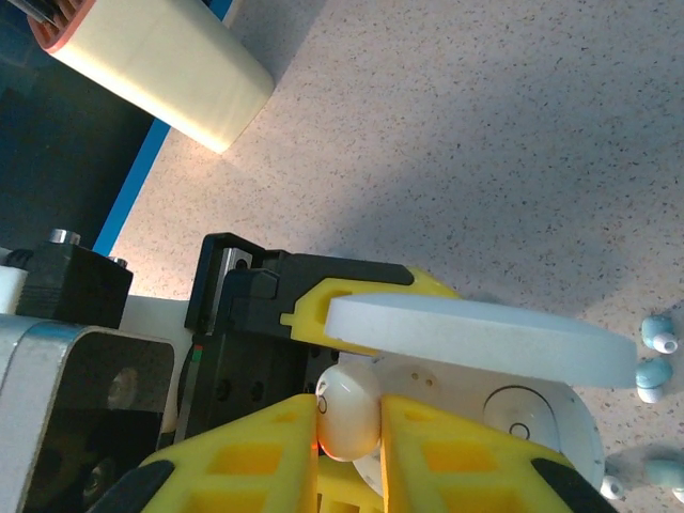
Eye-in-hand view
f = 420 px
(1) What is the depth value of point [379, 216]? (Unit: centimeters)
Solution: 38.6cm.
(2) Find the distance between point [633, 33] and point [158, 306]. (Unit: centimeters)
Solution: 38.7cm.
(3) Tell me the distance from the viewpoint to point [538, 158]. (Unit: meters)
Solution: 0.329m.
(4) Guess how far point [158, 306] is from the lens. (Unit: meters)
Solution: 0.128m.
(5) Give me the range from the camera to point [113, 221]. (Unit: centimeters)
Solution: 61.9cm.
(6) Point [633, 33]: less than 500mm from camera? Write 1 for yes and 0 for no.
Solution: 1
